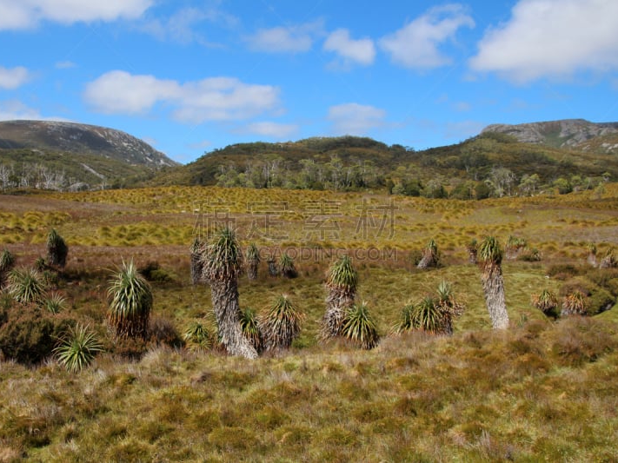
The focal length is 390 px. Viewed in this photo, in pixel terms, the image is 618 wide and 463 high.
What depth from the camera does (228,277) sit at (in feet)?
46.4

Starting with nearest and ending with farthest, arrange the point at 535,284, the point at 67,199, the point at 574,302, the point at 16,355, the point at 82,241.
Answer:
the point at 16,355 → the point at 574,302 → the point at 535,284 → the point at 82,241 → the point at 67,199

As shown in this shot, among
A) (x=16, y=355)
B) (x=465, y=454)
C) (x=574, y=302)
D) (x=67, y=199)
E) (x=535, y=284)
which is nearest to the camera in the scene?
(x=465, y=454)

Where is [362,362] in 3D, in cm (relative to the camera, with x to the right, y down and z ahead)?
(145, 354, 1068)

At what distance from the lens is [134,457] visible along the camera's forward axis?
6.48 m

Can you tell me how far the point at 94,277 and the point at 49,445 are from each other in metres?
22.6

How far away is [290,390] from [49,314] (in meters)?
10.6

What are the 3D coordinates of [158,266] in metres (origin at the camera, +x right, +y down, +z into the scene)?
(-11.72, 2.72, 30.26)

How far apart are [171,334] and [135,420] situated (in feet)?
28.2

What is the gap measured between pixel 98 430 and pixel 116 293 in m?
6.70

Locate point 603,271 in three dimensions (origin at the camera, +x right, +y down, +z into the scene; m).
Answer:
(19.16, 2.61, 26.37)

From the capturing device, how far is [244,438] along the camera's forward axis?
7101mm

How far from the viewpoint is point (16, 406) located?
8.03 m

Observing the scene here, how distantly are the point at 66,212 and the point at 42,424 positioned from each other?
53.6 meters

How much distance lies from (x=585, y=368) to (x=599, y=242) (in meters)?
39.2

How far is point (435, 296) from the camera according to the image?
16.6m

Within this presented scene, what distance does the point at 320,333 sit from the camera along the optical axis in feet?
52.6

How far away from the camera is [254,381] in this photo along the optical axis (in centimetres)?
981

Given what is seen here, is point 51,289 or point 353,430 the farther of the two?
point 51,289

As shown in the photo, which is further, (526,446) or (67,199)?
(67,199)

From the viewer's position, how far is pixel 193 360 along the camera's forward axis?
460 inches

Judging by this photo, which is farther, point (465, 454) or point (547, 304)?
point (547, 304)

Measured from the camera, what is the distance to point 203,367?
36.3ft
